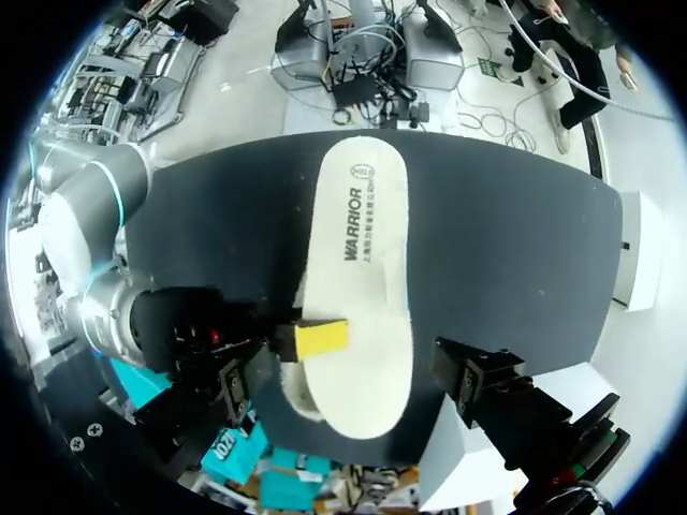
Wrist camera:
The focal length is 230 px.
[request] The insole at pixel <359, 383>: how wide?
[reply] 7.1 cm
